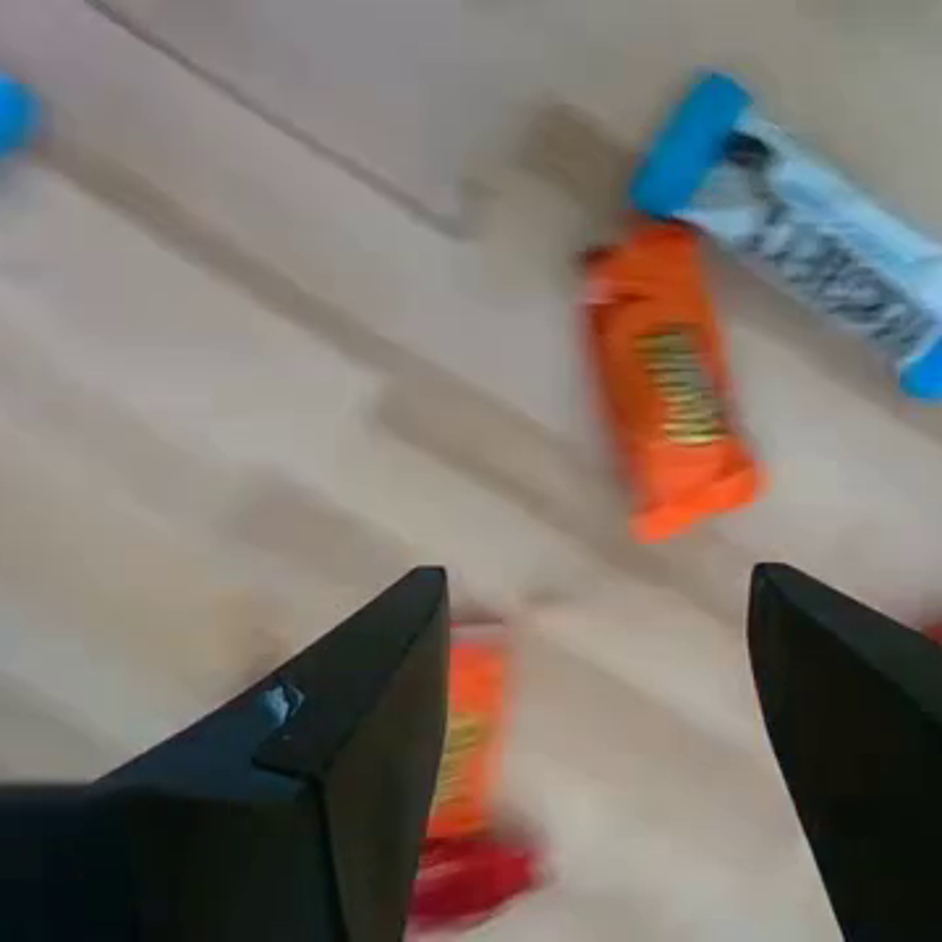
1. If this photo were flipped vertically, which side of the blue-and-white bar near 833,236 would the orange bar near 673,380 appear on, left or right? Return JSON.
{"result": "left"}
2. If a pointer moved straight across the picture from left to right, would it pass the blue-and-white bar near 833,236 before the orange bar near 673,380? Return JSON.
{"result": "no"}
